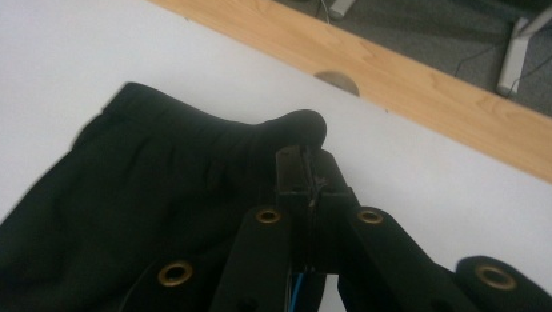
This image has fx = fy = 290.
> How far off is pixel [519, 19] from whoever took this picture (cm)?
I'd say 138.8 centimetres.
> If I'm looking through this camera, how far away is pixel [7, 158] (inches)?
7.4 inches or so.
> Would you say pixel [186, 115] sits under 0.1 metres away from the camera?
Nope
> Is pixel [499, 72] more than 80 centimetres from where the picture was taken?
Yep
